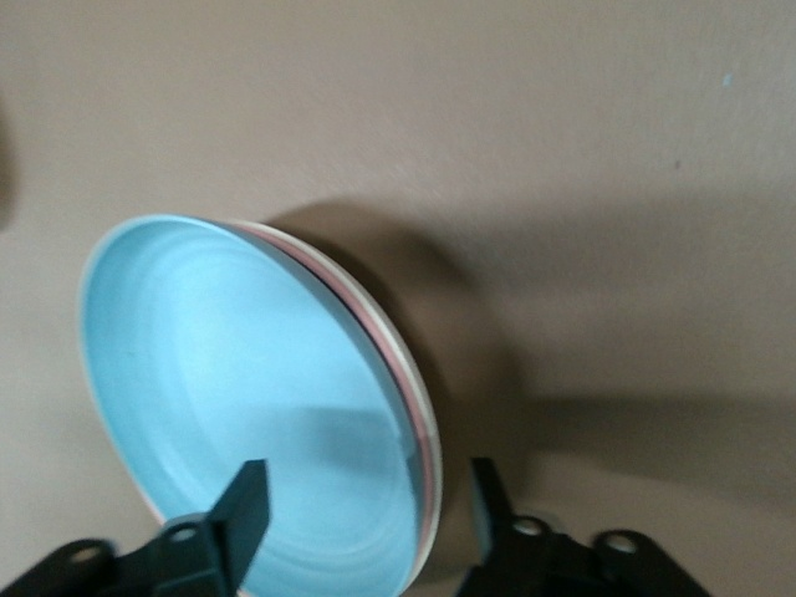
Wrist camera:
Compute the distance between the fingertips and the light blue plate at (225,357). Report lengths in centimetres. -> 10 cm
